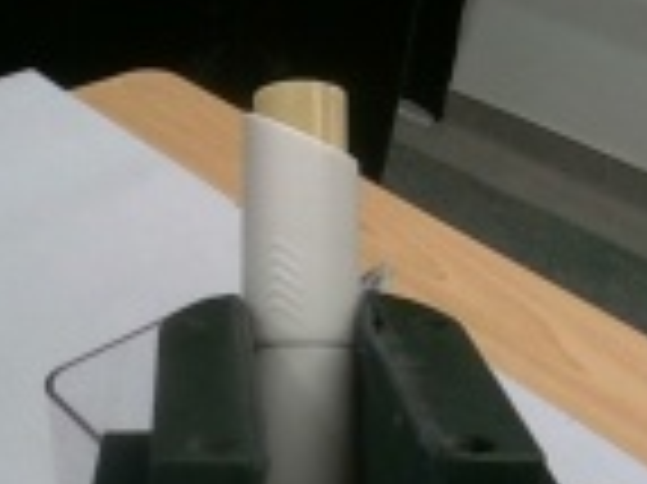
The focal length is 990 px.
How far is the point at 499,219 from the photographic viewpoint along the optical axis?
5.718 ft

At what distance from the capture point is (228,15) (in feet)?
4.58

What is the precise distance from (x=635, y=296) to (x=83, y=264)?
127.5 centimetres

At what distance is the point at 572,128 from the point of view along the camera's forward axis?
6.030 ft

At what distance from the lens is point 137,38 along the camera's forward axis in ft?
4.11

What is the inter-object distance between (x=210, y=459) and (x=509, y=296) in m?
0.43

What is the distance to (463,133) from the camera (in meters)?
1.98

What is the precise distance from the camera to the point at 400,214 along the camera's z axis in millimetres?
549

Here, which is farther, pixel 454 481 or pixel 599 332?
pixel 599 332

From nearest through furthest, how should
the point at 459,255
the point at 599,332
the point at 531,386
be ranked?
the point at 531,386
the point at 599,332
the point at 459,255

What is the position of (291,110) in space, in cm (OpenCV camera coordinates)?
(-0.3, -1.2, 9.6)

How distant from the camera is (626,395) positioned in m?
0.44

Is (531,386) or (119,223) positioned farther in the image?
(119,223)

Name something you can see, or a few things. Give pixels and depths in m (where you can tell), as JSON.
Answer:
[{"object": "pen", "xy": [300, 350], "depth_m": 0.095}, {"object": "clear box", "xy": [101, 391]}]

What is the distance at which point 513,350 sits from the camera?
46.1cm

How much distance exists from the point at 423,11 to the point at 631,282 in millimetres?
657

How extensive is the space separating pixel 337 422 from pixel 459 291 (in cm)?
40.6

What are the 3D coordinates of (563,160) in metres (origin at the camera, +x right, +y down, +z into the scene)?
(0.426, -0.142, 1.853)
